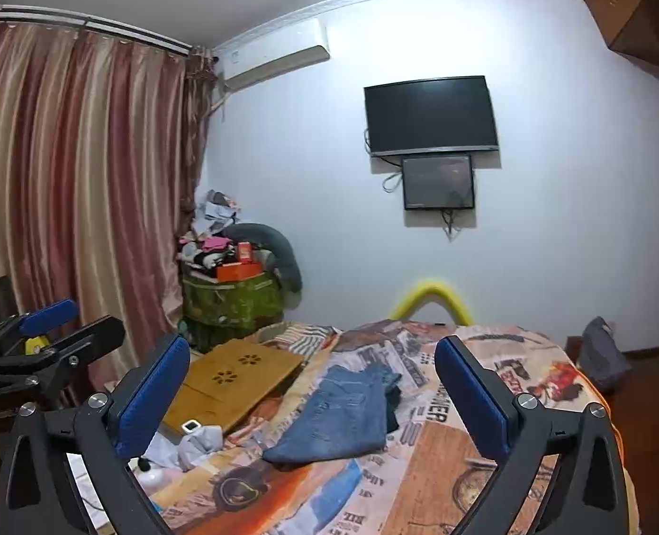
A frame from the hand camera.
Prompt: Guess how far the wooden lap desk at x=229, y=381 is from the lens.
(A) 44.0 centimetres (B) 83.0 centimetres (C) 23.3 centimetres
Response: B

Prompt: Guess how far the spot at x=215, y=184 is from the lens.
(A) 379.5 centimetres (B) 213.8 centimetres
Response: B

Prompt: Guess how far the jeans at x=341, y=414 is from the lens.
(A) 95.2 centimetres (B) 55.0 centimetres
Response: B

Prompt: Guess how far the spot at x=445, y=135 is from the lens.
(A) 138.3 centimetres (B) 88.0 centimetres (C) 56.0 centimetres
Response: A

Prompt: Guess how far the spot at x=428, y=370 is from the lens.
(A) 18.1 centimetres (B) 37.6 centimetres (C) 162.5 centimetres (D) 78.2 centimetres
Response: D

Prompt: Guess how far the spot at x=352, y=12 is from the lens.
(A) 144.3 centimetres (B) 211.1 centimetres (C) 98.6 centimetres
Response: A

